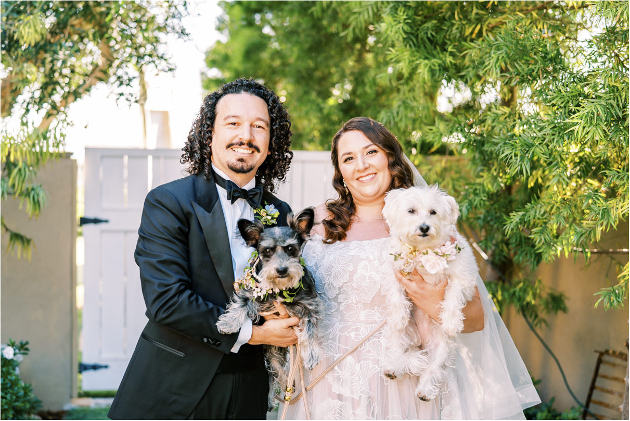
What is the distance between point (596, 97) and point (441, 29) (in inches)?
61.4

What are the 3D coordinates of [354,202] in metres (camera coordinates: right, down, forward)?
(0.25, -0.05, 3.17)

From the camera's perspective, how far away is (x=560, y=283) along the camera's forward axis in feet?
17.4

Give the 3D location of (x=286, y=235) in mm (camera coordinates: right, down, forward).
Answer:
(-143, 125, 2525)

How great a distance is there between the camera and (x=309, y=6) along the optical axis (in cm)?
772

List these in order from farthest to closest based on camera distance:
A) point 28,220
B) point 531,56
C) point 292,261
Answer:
point 28,220 → point 531,56 → point 292,261

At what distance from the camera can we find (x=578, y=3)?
140 inches

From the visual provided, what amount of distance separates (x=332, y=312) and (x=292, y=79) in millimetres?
7130

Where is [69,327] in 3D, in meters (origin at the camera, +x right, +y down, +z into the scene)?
(-2.63, 1.25, 5.34)

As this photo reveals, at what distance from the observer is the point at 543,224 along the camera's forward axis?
3.78 meters

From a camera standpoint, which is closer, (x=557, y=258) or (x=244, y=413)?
(x=244, y=413)

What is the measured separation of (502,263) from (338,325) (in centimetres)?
316

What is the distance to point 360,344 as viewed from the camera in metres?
2.68

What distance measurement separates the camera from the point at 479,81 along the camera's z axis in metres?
4.30

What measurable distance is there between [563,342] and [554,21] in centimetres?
329

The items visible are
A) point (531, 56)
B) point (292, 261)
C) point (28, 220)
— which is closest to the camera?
point (292, 261)

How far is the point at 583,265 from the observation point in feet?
16.3

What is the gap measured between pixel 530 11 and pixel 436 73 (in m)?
0.86

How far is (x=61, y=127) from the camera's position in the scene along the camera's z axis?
4555 millimetres

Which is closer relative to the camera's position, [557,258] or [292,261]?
[292,261]

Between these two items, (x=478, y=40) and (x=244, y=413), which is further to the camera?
(x=478, y=40)

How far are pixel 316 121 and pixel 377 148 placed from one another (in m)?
5.59

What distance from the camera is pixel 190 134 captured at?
9.39 ft
